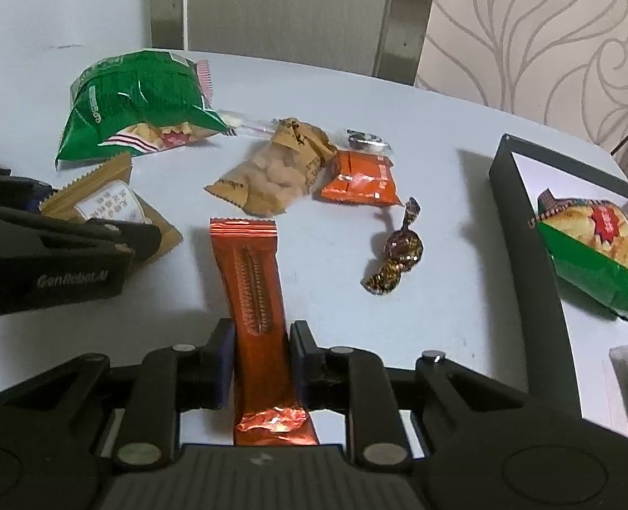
closer: pixel [260, 209] or the orange bar ... the orange bar
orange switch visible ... no
pixel [289, 145] camera depth ... 25.4 cm
pixel [228, 154] observed depth ... 30.2 cm
